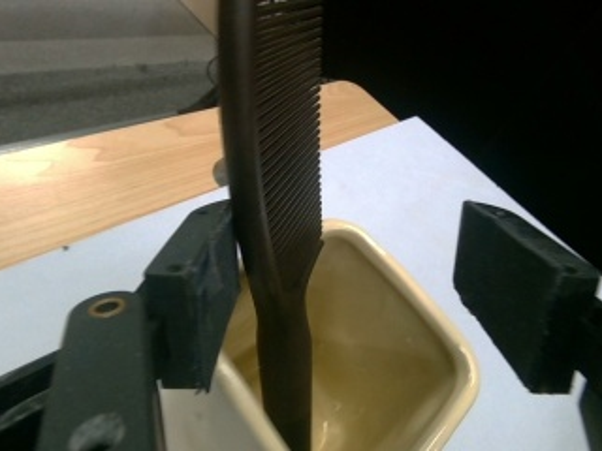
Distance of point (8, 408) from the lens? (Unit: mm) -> 63 mm.
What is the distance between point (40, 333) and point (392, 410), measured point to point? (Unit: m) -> About 0.170 m apart.
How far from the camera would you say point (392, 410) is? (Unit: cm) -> Roughly 17.3 cm from the viewpoint.
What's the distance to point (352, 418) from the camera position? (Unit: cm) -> It's 19.9 cm away.
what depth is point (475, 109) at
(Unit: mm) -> About 1066 mm.
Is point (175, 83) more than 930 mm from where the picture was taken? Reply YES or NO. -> YES
